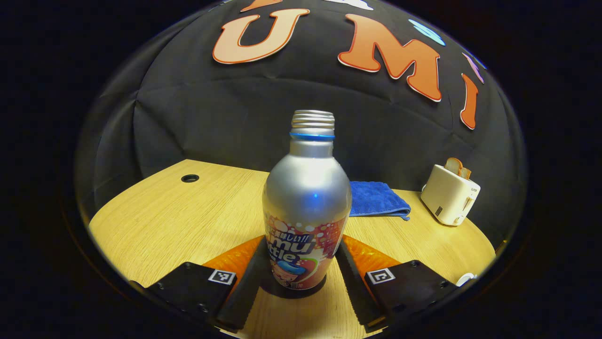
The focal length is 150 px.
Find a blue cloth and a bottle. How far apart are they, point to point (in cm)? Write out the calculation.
Blue cloth: pixel (375, 199), depth ≈ 33.3 cm
Bottle: pixel (306, 197), depth ≈ 7.9 cm
Gap across the image ≈ 19.0 cm
Depth gap = 33.3 - 7.9 = 25.4 cm
Distance = √(gap across the image² + depth gap²) = √(19.0² + 25.4²) = 31.7 cm
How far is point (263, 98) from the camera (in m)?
0.32
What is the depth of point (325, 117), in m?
0.08
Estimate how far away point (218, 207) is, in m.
0.24
